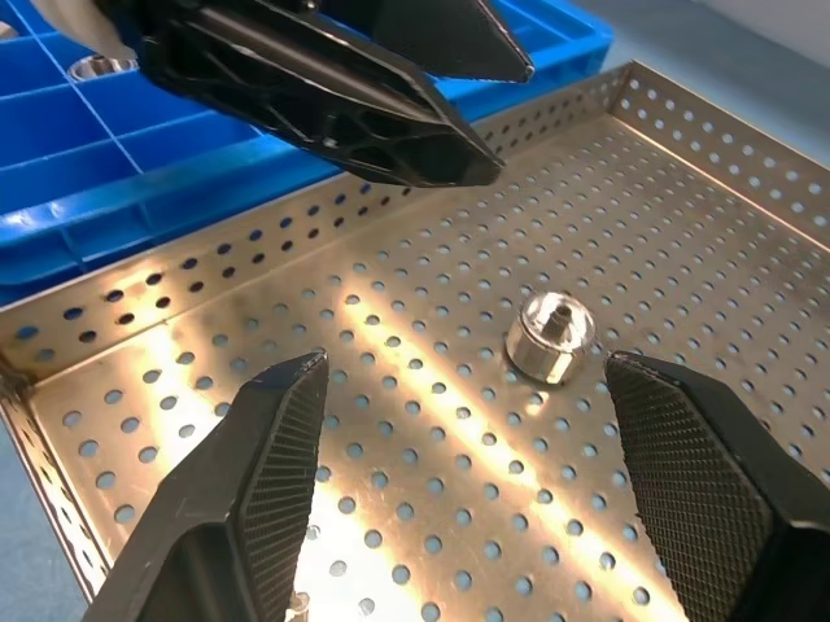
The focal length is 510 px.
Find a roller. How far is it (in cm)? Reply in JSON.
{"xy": [550, 334], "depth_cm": 22.4}
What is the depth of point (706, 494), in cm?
6.9
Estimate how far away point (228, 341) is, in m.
0.226
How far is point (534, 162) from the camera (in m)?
0.345
